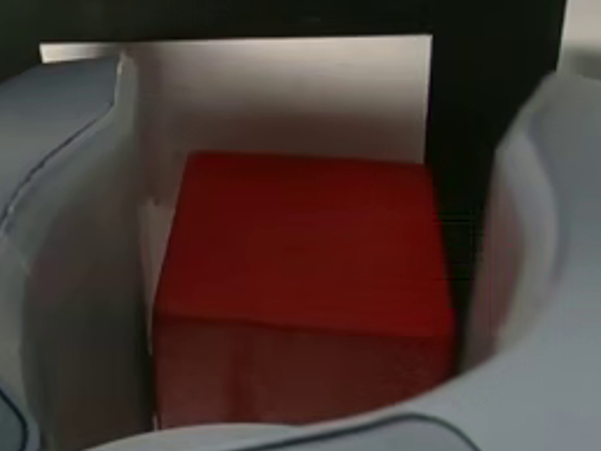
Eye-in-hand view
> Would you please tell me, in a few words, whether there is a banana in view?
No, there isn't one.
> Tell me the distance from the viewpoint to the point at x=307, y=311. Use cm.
12.5 centimetres
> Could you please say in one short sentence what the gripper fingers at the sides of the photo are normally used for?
They are normally used for grasping and holding objects.
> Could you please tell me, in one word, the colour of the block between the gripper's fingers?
Red
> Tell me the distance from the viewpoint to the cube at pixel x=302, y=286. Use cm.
12.9 centimetres
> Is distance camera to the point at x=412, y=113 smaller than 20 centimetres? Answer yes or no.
yes
